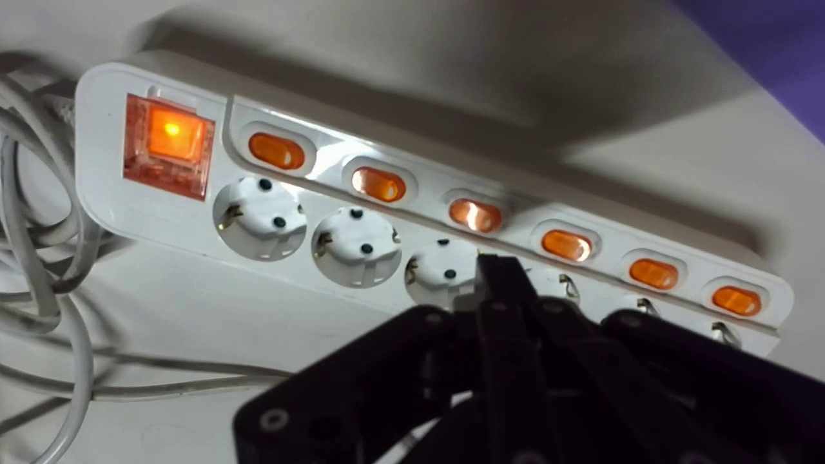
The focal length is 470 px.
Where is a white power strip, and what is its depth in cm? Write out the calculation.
Position in the image: (164, 207)
Opposite edges: (76, 121), (774, 345)
Span in the image = sqrt((774 - 76)^2 + (345 - 121)^2) = 733 px
Actual span: about 31.2 cm
Distance from the camera = focal length * actual span / span in the image = 470 * 31.2 / 733 = 20.0 cm
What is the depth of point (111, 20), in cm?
19.9
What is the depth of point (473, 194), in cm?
19.5
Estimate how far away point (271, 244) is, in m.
0.21
